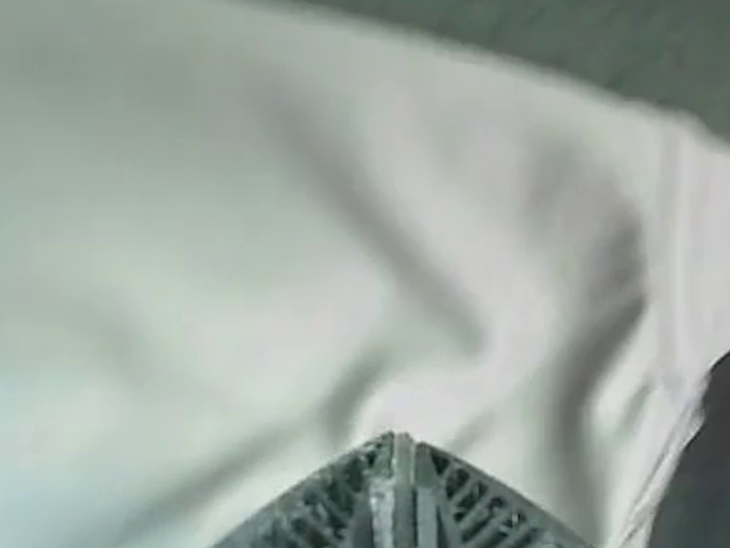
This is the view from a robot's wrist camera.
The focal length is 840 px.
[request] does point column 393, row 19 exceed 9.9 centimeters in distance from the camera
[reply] yep
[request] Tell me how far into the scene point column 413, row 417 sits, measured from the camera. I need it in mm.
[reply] ~195 millimeters
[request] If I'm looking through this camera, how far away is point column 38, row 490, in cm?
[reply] ~19.6 centimeters
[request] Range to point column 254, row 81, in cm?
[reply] ~20.2 centimeters
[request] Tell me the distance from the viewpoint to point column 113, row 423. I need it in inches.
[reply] ~7.8 inches
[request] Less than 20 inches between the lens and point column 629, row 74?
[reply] yep
